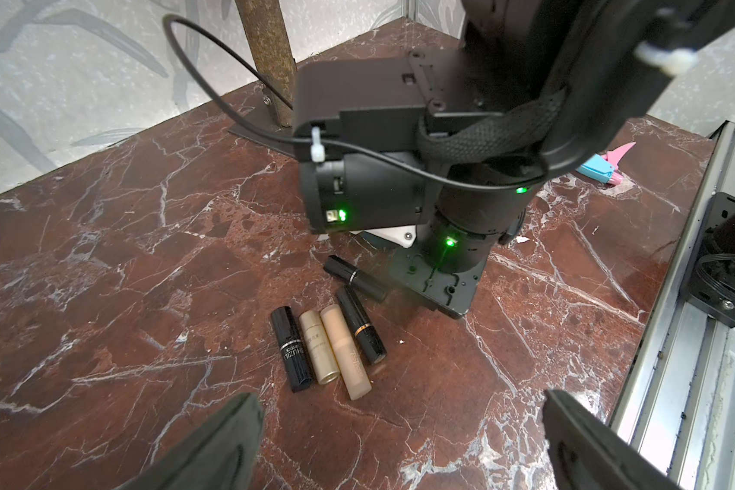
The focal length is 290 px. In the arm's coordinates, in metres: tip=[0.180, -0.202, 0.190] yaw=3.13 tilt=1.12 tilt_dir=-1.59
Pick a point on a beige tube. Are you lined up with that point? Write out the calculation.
Beige tube: pixel (345, 350)
Where the gripper would land if lowered straight down: (394, 448)
Offset right in the image ~ -0.047 m
Offset up in the image ~ 0.069 m
Image right, in the arm's axes = (cos(yaw), sin(yaw)) = (cos(3.13), sin(3.13)) = (-1.000, 0.012)
Image up, in the arm's axes = (-sin(yaw), cos(yaw)) = (-0.012, -1.000)
Move = offset right * image right + offset up * image up = -0.047 * (-1.000, 0.012) + 0.069 * (-0.012, -1.000) = (0.046, -0.070) m
Target = tip + move = (0.180, -0.202) + (0.046, -0.070) = (0.226, -0.272) m
Length of the move = sqrt(0.046**2 + (-0.070)**2) = 0.084 m
Lined up (within 0.02 m)? 0.084 >= 0.02, so no
